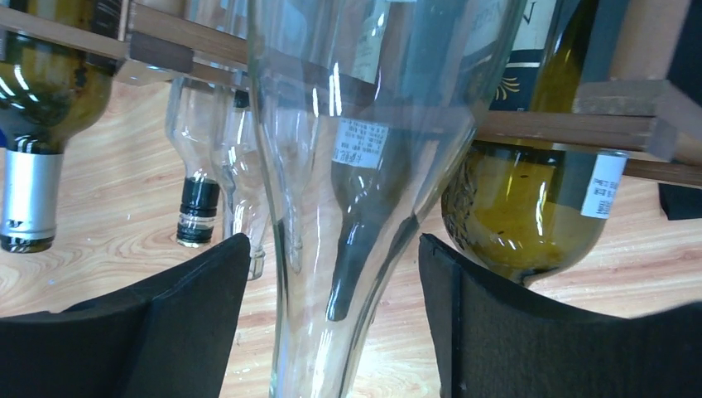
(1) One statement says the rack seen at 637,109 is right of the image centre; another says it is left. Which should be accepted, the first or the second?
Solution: The first
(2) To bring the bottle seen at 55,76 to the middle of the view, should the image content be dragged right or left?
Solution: Right
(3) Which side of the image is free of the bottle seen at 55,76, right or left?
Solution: Right
